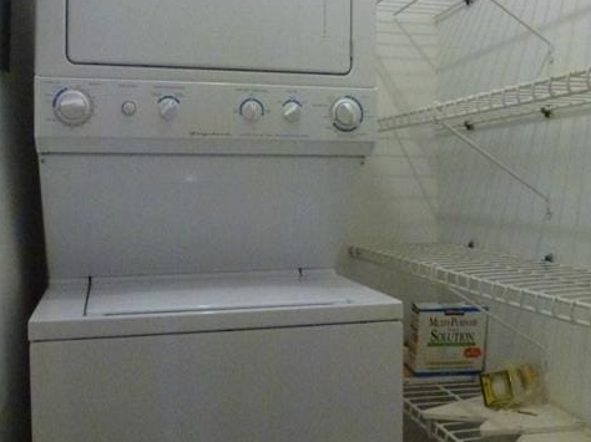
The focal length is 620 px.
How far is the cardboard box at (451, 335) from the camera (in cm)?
182.8
